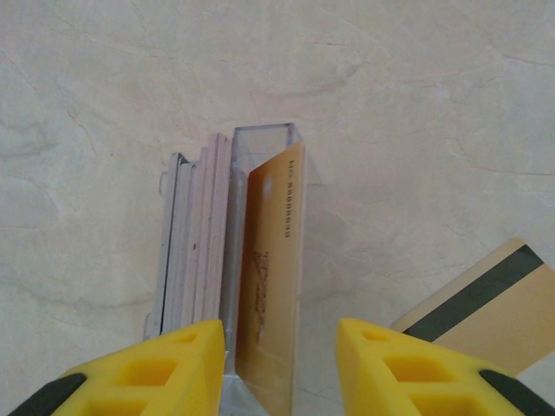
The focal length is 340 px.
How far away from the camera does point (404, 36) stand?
21.6cm

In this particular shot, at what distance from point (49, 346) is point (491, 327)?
0.293m

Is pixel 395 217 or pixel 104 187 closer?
pixel 395 217

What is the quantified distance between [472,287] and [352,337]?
14.4 centimetres

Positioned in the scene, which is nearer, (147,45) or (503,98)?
(503,98)

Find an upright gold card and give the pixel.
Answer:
[270,260]

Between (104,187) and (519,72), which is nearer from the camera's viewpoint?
(519,72)

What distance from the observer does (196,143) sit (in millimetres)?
243

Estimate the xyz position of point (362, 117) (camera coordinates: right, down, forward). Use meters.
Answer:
(0.057, -0.058, 0.216)

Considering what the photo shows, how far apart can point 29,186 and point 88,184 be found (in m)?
0.058

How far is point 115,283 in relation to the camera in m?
0.243

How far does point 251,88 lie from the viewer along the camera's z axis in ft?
0.782

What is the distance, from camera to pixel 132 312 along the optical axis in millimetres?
236

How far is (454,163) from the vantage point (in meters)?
0.198

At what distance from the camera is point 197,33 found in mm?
257

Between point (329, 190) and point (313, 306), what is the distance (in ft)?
0.237

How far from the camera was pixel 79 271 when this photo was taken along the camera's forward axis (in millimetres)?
252

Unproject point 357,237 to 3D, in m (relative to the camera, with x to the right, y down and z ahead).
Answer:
(0.051, 0.017, 0.206)
